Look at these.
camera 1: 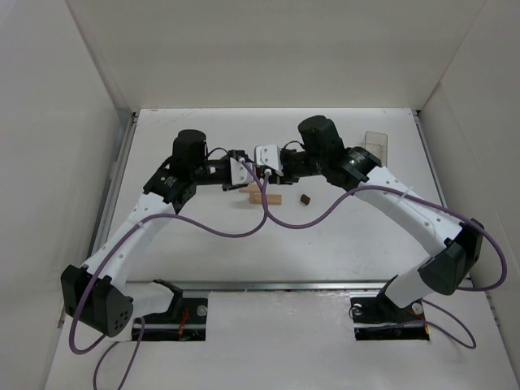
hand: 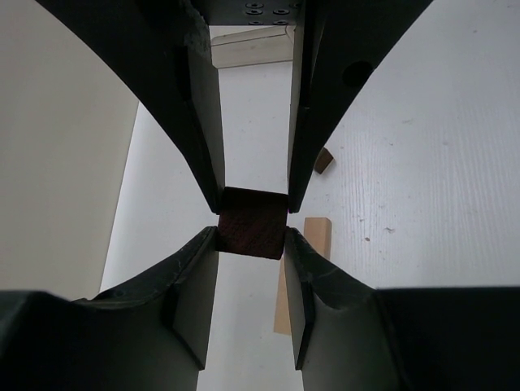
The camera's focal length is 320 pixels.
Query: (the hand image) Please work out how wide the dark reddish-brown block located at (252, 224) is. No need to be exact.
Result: It's about 29 millimetres across.
